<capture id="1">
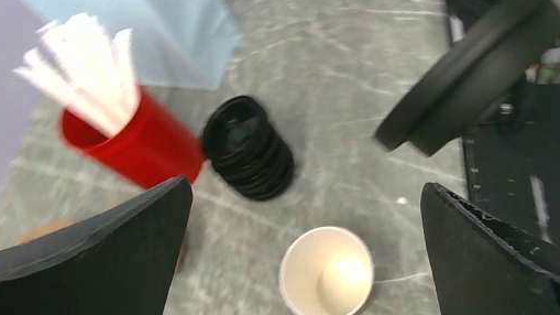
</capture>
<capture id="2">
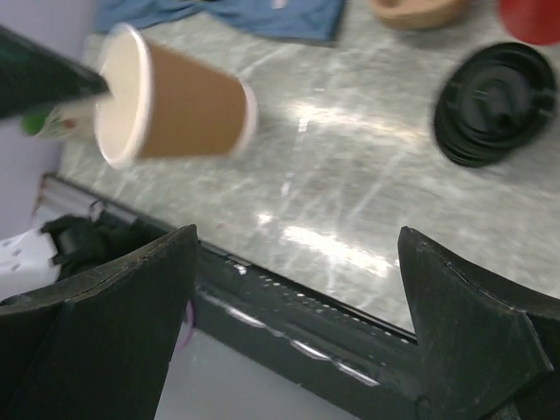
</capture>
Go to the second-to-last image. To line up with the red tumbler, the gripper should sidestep left.
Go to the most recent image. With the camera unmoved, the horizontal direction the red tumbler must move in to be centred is left.
